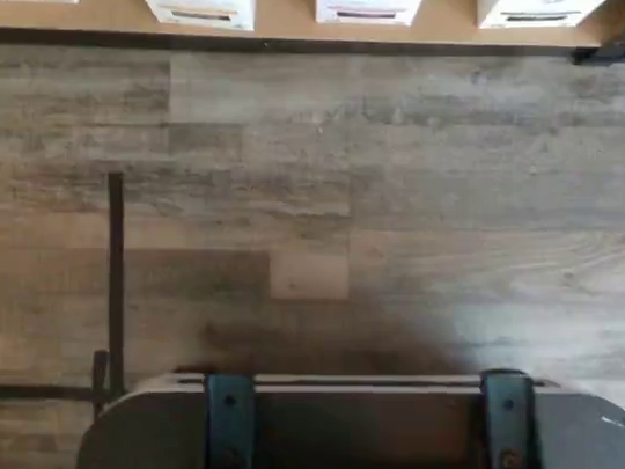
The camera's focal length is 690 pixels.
For the log: distance between the spot at pixel (x=314, y=73) and the spot at pixel (x=19, y=118)? In centimetres, please.
=> 40.6
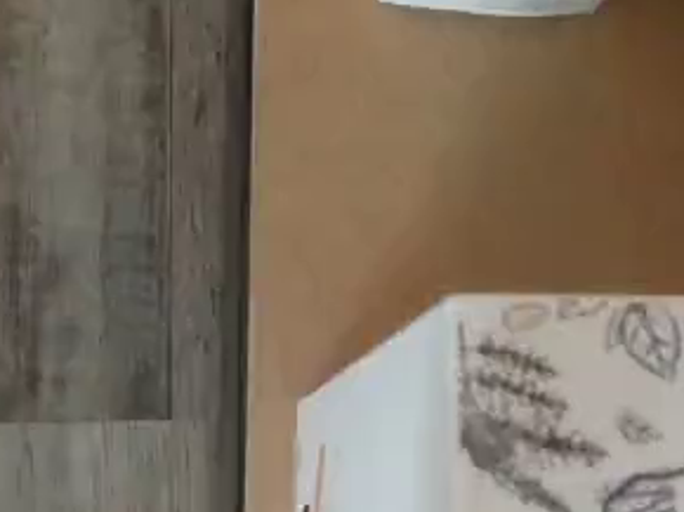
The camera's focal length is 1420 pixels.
For the log: distance between the spot at pixel (x=116, y=130) and the spot at pixel (x=116, y=355)? In centimetres, please.
=> 6.7
